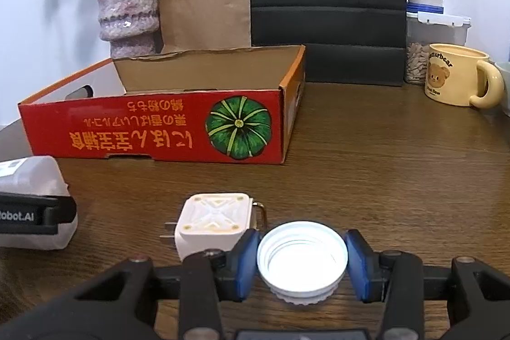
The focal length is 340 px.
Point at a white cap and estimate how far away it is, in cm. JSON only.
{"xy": [300, 261], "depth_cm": 12.2}
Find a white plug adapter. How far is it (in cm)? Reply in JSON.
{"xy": [215, 222], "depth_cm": 18.2}
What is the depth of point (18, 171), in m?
0.17
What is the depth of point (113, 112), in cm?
28.7
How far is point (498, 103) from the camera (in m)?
0.40
